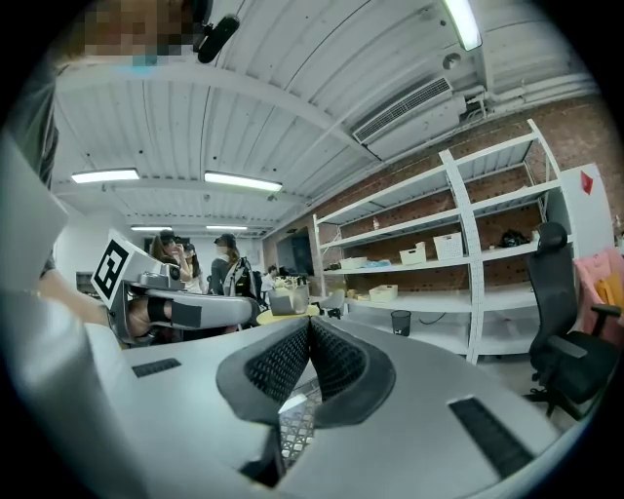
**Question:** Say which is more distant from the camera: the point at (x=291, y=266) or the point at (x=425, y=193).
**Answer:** Of the point at (x=291, y=266) and the point at (x=425, y=193), the more distant from the viewpoint is the point at (x=291, y=266).

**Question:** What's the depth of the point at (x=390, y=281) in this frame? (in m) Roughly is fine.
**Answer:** The picture puts the point at (x=390, y=281) at a depth of 2.0 meters.

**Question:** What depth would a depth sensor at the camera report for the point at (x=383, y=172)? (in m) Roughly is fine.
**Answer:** From the look of it, the point at (x=383, y=172) is 2.0 meters from the camera.

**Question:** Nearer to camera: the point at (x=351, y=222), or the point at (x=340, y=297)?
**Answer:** Depth-wise, of the point at (x=351, y=222) and the point at (x=340, y=297), the nearer is the point at (x=340, y=297).

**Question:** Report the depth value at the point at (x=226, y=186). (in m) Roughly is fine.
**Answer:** The estimated depth of the point at (x=226, y=186) from the camera is 2.4 meters.

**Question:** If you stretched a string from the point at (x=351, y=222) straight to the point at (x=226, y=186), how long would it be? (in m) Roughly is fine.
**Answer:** As the crow flies, the point at (x=351, y=222) to the point at (x=226, y=186) is 2.4 meters.

